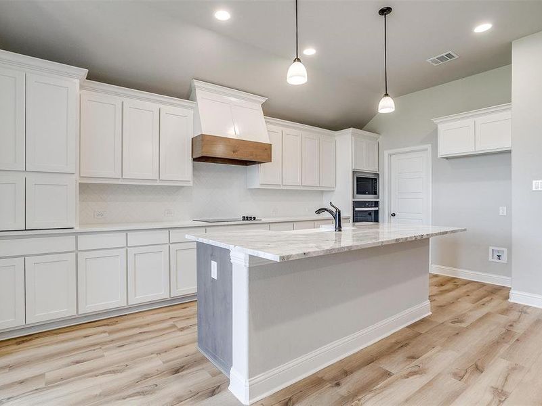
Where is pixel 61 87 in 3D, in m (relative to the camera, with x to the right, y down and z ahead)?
(-1.96, -1.08, 2.83)

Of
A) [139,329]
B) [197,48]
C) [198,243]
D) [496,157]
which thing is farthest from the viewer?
[496,157]

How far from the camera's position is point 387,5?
3.02 metres

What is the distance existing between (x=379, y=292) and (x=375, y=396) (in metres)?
0.96

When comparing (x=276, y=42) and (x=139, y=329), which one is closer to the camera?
(x=139, y=329)

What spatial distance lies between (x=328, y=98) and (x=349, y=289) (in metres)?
3.58

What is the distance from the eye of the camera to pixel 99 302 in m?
3.01

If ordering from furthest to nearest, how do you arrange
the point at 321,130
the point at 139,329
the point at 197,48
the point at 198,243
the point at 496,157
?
the point at 321,130
the point at 496,157
the point at 197,48
the point at 139,329
the point at 198,243

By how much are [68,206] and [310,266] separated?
232 cm

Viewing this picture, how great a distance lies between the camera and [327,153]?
5.55m

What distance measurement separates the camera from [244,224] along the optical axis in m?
4.06

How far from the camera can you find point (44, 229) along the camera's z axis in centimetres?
274

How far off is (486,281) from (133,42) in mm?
5498

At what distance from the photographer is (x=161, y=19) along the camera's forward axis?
304 centimetres

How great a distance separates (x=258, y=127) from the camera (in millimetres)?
4379

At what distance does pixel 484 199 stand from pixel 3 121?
5.73 m

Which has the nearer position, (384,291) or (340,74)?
(384,291)

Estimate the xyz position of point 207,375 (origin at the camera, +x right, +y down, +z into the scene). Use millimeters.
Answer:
(-431, 1174, 2089)

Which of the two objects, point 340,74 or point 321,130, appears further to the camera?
point 321,130

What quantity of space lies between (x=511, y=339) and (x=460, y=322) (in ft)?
1.35

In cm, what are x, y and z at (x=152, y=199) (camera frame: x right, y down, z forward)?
(-153, -4, 393)

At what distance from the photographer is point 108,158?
333 centimetres

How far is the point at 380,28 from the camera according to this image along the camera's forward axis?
3.42 meters
